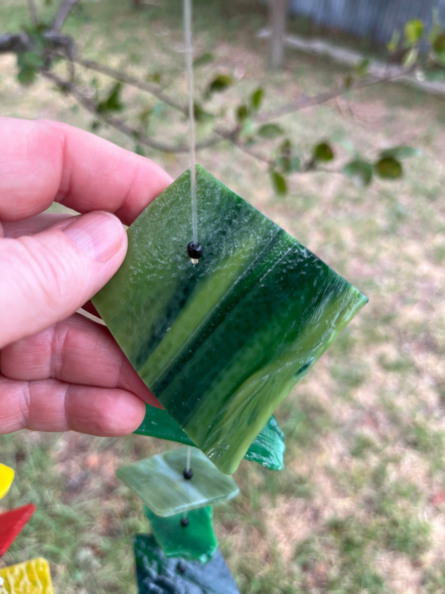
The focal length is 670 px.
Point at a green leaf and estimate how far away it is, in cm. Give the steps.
Position in the image: (400, 152)
Endpoints: (380, 153), (419, 151)
Apparent size = √((419 - 380)² + (153 - 151)²) = 39 px
Real size ≈ 2.1 cm
Depth = focal length · real size / apparent size = 670 · 2.1 / 39 = 36.1 cm
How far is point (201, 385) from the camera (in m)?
0.27
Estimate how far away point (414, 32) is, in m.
0.36
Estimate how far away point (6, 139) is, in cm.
28.3
